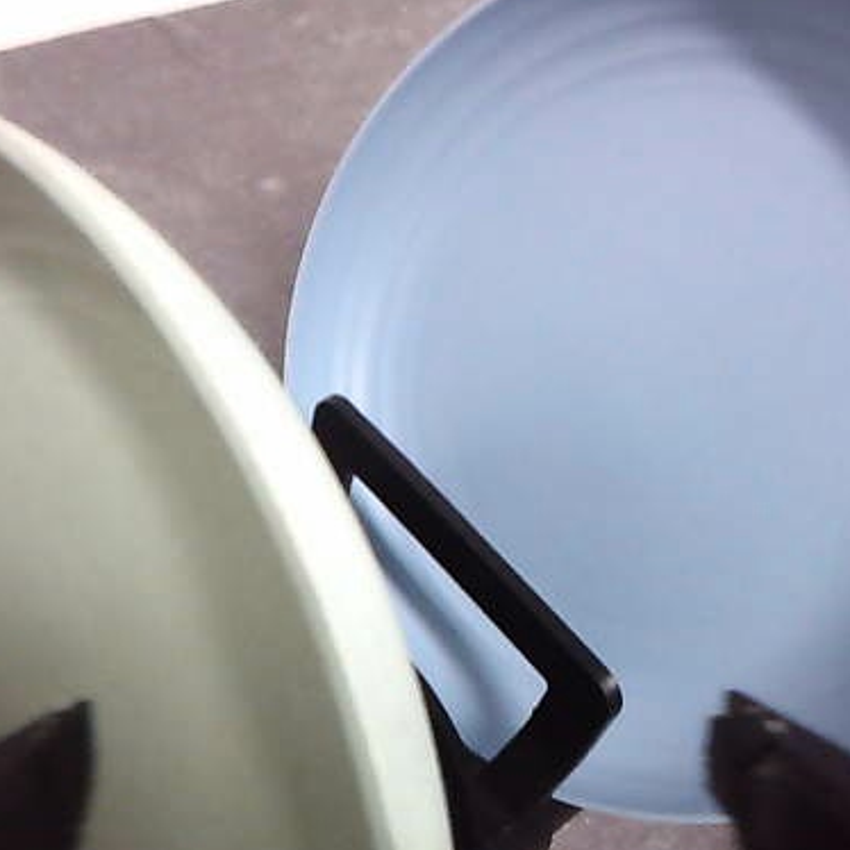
Move the green plate at (71, 637), not the camera: which way, horizontally, gets it centred in the image?
a: right
b: left
a

The blue plate at (730, 360) stays put; if you carried the green plate at (71, 637) there, would you move it right or left across the image?
a: right
b: left
a

Which way, up or down in the image, would the blue plate at (730, 360) have to slide to end up at the green plate at (71, 637)?
a: up
b: down
b

Would a robot that picked up the blue plate at (730, 360) and carried it to the green plate at (71, 637) need to move it farther from the camera or closer to the camera?
a: farther
b: closer
b

